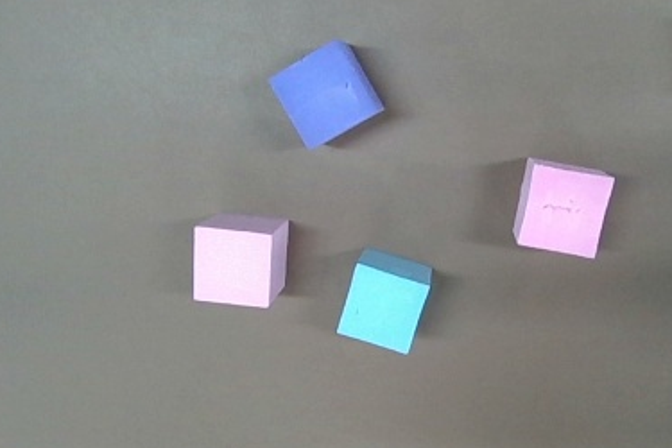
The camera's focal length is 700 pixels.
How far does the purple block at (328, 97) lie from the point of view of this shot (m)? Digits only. 0.512
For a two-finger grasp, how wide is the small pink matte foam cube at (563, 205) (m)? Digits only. 0.065
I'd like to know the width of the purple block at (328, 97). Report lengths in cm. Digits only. 6.2
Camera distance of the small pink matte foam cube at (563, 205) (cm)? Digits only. 52.2
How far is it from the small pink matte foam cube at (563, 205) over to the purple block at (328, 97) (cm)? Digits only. 19.2
